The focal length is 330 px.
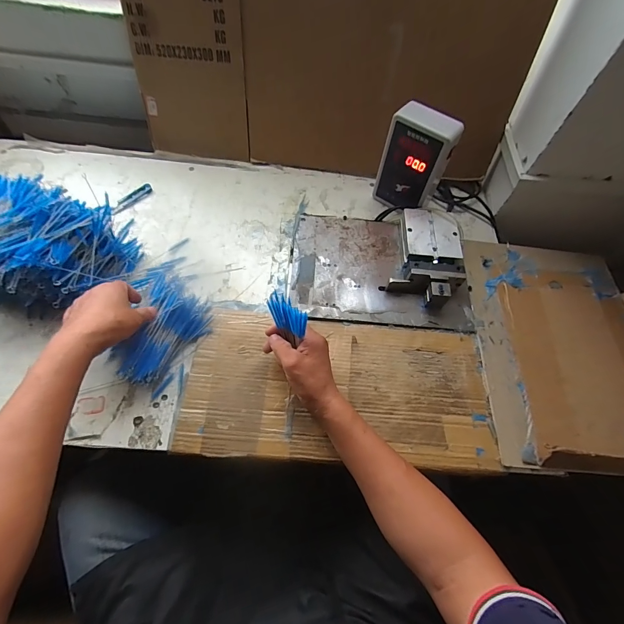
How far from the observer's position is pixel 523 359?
21.62 inches

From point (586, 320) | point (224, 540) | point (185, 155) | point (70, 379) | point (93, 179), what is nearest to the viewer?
point (70, 379)

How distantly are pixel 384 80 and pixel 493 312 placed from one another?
0.48m

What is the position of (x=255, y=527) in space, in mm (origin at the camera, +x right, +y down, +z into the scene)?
(-88, 333, 516)

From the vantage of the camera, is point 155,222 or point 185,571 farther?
point 155,222

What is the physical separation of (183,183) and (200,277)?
0.25m

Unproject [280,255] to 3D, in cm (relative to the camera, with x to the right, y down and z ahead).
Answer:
(-6.0, -10.6, 62.7)

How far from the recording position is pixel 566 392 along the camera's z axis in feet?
1.74

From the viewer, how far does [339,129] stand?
2.400 ft

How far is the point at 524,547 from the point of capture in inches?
30.15

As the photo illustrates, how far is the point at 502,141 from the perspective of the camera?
684 millimetres

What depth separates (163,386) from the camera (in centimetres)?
49.1

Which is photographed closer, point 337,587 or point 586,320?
point 337,587

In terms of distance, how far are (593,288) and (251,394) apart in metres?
0.67

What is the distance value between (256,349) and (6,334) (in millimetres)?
385

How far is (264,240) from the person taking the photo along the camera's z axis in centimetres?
64.2

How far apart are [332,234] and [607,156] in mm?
840

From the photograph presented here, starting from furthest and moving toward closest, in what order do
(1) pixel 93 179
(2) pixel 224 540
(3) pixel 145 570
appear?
(1) pixel 93 179 > (2) pixel 224 540 > (3) pixel 145 570

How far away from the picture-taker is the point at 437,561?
34.9cm

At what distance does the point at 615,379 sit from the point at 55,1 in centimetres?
122.0

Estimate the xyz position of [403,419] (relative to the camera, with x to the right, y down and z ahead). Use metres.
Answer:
(0.134, 0.158, 0.487)

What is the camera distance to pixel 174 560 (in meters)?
0.47

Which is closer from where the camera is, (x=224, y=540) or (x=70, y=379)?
(x=70, y=379)
